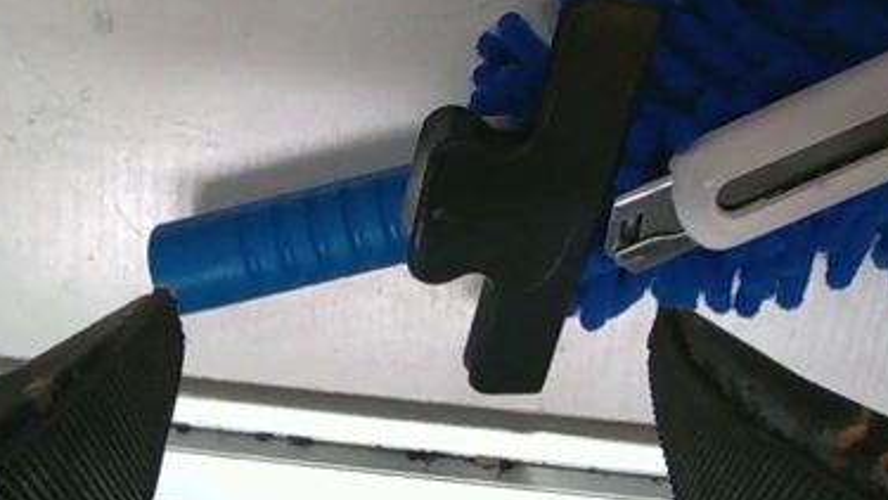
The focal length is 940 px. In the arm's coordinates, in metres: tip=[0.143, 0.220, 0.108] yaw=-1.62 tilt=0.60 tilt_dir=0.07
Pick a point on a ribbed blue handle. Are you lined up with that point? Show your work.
Ribbed blue handle: pixel (325, 233)
Where the gripper would land if it went straight down: (439, 223)
Gap right in the picture ≈ -0.030 m
Gap up in the picture ≈ -0.010 m
Picture right, in the arm's axes = (cos(yaw), sin(yaw)) = (cos(-1.62), sin(-1.62)) = (-0.049, -0.999)
Picture up, in the arm's axes = (-sin(yaw), cos(yaw)) = (0.999, -0.049)
Move = gap right × picture right + gap up × picture up = -0.030 × (-0.049, -0.999) + (-0.010) × (0.999, -0.049) = (-0.009, 0.030) m
New position = tip + move = (0.143, 0.220) + (-0.009, 0.030) = (0.134, 0.250) m
Distance to move = √((-0.009)² + 0.030²) = 0.031 m
Lined up (within 0.02 m)? 0.031 ≥ 0.02, so no
